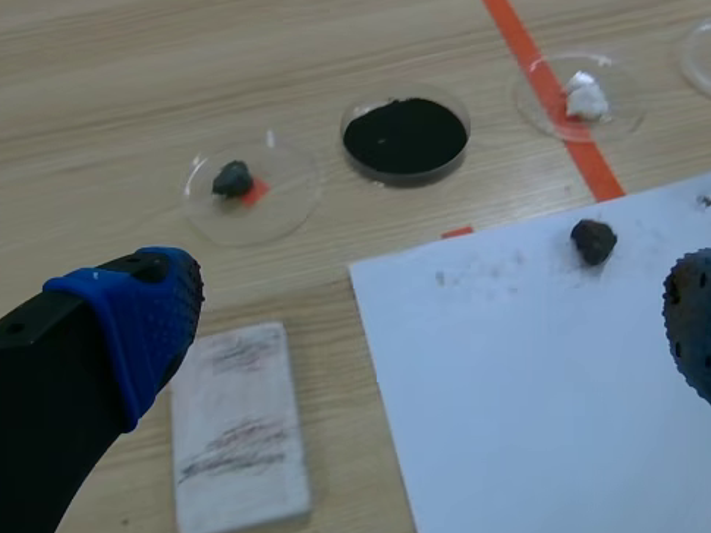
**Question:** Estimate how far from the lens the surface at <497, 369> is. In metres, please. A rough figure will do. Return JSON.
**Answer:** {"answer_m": 0.30}

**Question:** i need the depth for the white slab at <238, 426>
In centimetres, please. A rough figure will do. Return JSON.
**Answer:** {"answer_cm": 28}

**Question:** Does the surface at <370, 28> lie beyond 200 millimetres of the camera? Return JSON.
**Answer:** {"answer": true}

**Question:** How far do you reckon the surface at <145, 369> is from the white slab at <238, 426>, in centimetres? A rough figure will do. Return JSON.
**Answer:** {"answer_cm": 20}

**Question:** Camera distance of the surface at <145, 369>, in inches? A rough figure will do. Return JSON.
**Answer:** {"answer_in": 4}

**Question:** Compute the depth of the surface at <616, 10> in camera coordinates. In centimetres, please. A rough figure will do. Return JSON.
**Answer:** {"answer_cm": 45}

